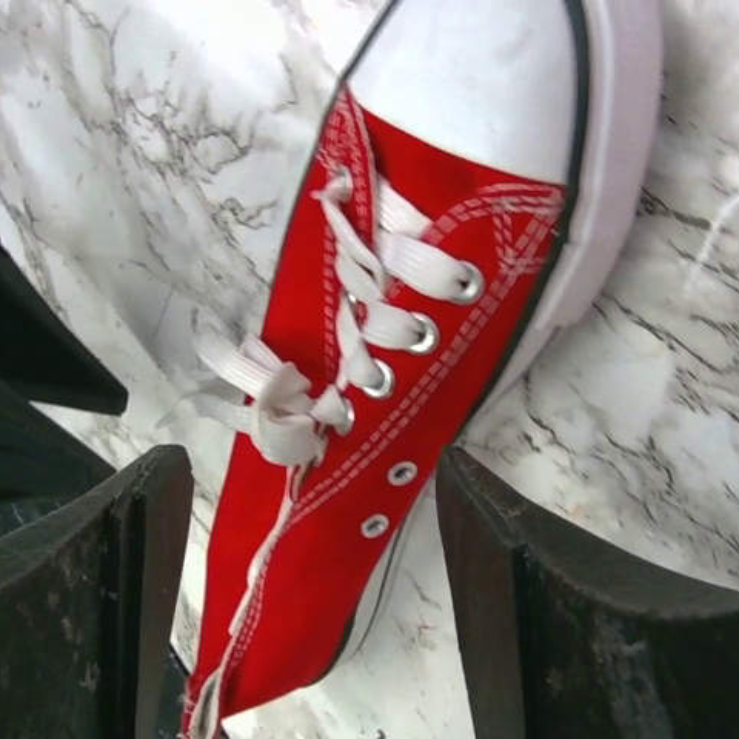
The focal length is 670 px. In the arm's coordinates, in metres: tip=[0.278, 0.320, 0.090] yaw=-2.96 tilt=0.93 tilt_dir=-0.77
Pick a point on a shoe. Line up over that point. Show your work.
Shoe: at (402, 417)
Going straight down, the gripper lands at: (374, 436)
Error right in the picture ~ 0.006 m
Error up in the picture ~ 0.005 m
Picture right, in the arm's axes = (cos(yaw), sin(yaw)) = (cos(-2.96), sin(-2.96)) = (-0.984, -0.181)
Picture up, in the arm's axes = (-sin(yaw), cos(yaw)) = (0.181, -0.984)
Move = error right * picture right + error up * picture up = 0.006 * (-0.984, -0.181) + 0.005 * (0.181, -0.984) = (-0.005, -0.006) m
Goal = tip + move = (0.278, 0.320) + (-0.005, -0.006) = (0.273, 0.314) m
Distance to move = sqrt((-0.005)**2 + (-0.006)**2) = 0.008 m
Lined up before moving (within 0.02 m)? 0.008 < 0.02, so yes
